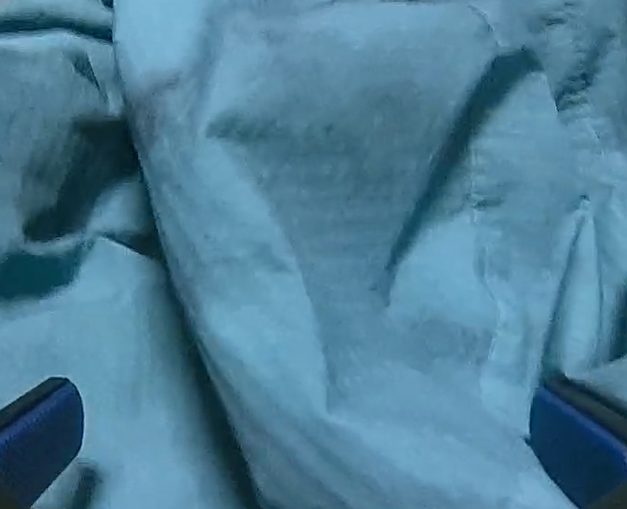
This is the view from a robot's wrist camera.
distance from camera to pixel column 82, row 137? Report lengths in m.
It's 0.234 m away.
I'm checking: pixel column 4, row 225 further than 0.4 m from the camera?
No
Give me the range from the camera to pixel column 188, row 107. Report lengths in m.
Around 0.168 m.
